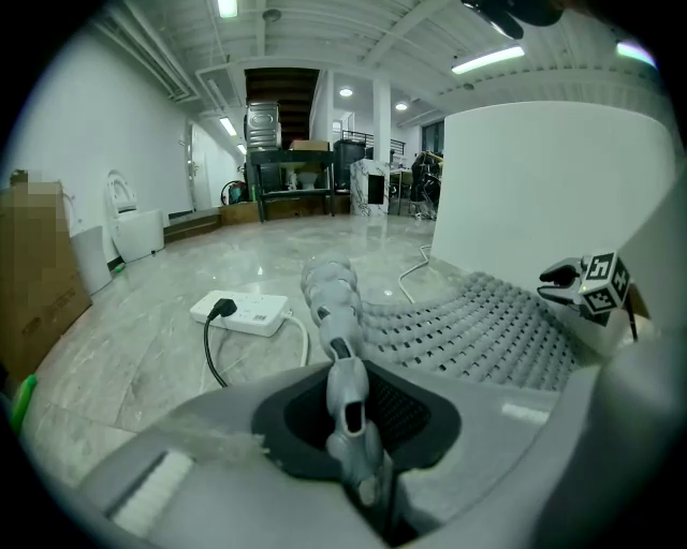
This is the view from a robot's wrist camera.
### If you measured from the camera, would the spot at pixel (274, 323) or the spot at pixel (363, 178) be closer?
spot at pixel (274, 323)

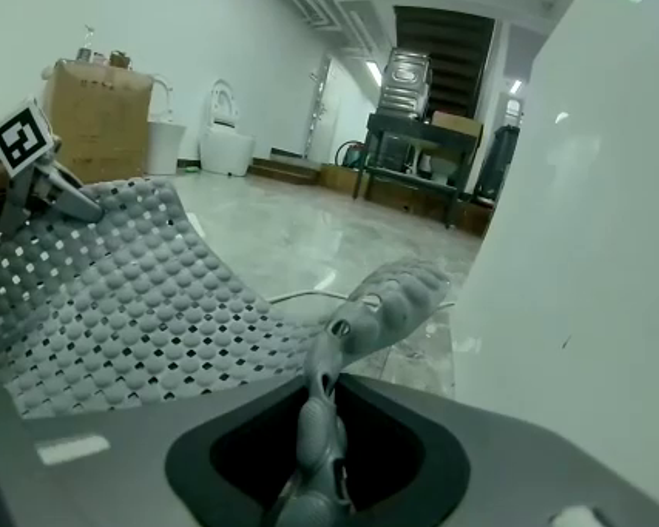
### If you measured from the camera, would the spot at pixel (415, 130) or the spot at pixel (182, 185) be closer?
spot at pixel (182, 185)

